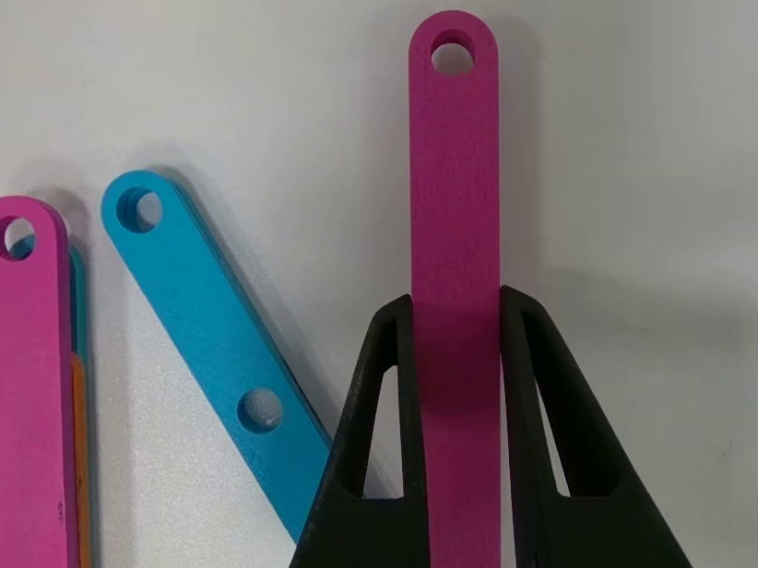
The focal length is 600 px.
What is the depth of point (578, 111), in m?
0.128
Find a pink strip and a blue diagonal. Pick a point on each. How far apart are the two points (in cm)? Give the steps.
Pink strip: at (454, 195), depth ≈ 12.0 cm
Blue diagonal: at (210, 340), depth ≈ 13.0 cm
Gap across the image ≈ 5.9 cm
Depth gap = 13.0 - 12.0 = 1.0 cm
Total distance = √(gap across the image² + depth gap²) = √(5.9² + 1.0²) = 6.0 cm
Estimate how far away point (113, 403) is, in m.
0.139
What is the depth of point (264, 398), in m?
0.135
